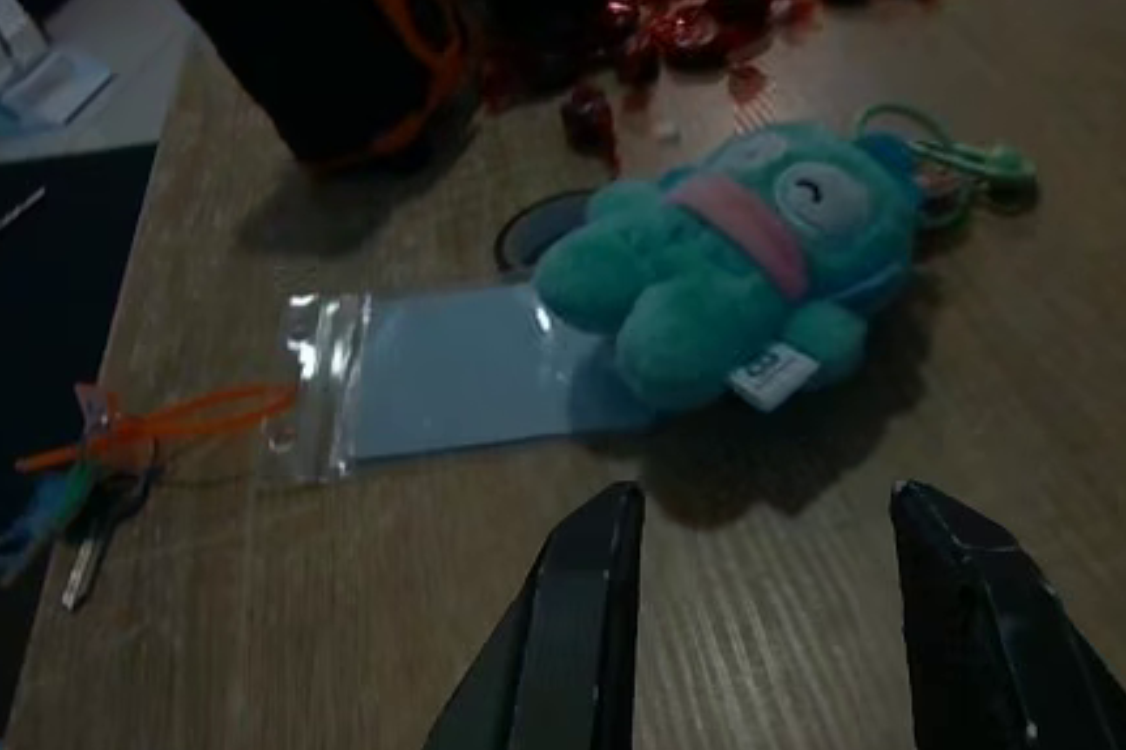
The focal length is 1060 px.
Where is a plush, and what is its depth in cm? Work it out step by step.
Position in the image: (777, 241)
Endpoints: (555, 311), (916, 226)
Size in the image = √((916 − 555)² + (311 − 226)²) = 371 px
True size ≈ 9.3 cm
Depth = focal length × true size / size in the image = 1060 × 9.3 / 371 = 26.6 cm
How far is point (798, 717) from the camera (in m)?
0.205
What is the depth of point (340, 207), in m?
0.374
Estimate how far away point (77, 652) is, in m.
0.247
